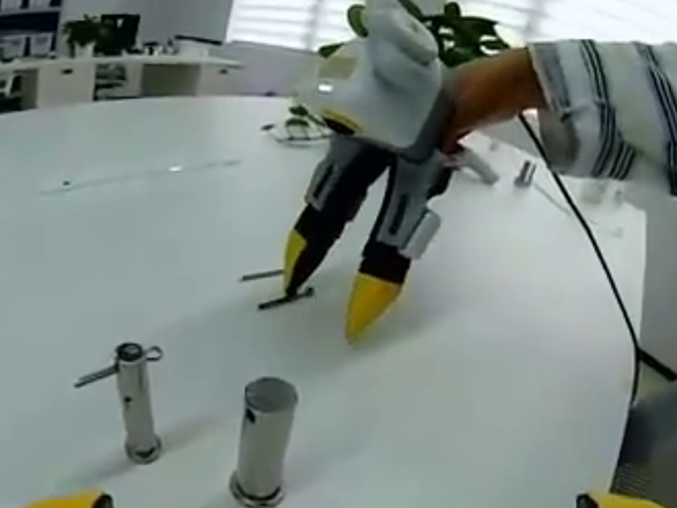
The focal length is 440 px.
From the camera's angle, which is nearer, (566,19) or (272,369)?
(272,369)

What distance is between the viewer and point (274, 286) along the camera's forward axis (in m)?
0.340

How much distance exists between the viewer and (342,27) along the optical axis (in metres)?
3.006

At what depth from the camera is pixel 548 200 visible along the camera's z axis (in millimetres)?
958

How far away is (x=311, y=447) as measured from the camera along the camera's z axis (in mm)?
208

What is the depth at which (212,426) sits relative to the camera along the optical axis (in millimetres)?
205

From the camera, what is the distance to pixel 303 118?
776 millimetres

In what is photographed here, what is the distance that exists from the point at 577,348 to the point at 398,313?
0.185 meters

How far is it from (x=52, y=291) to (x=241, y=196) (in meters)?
0.266

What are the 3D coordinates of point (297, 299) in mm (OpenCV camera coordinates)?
(-31, 34, 330)

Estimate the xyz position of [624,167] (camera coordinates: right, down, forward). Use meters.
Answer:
(0.196, -0.066, 0.251)

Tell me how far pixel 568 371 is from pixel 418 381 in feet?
0.502

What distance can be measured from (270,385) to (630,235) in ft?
3.703

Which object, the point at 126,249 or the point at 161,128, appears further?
the point at 161,128

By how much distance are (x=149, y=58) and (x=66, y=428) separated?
3.325m

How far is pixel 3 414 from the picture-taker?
0.167 meters

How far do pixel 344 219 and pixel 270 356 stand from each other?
0.110m

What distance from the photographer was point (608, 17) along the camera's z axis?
179.5 cm

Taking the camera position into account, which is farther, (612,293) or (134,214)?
(612,293)

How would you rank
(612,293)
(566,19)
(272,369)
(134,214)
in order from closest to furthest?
(272,369)
(134,214)
(612,293)
(566,19)

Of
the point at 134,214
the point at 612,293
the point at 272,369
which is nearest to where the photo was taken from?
the point at 272,369

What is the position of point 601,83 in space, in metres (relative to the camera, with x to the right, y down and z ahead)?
(0.168, -0.117, 0.230)

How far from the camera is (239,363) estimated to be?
25.3cm
